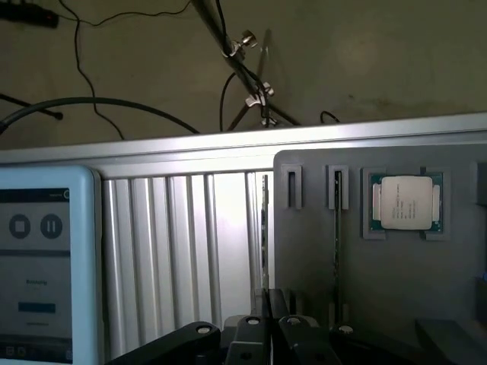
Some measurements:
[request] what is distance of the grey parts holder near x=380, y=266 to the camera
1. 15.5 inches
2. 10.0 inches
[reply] 2
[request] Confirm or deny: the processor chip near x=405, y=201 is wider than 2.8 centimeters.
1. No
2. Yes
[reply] 2
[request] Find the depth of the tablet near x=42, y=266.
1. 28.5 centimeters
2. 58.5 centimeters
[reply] 1
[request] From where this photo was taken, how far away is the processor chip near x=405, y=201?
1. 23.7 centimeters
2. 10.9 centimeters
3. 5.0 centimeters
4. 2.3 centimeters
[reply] 1
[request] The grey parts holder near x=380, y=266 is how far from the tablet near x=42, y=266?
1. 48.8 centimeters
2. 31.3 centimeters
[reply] 2
